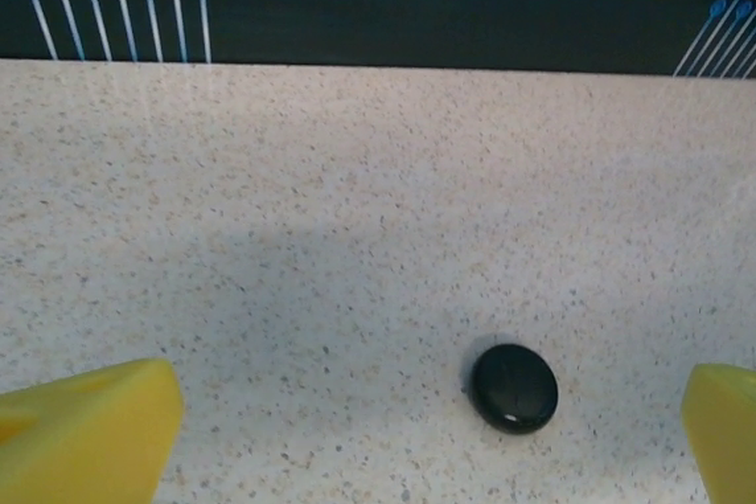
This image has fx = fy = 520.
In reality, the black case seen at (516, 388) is 4.8 cm wide.
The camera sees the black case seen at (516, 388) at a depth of 27.4 cm.
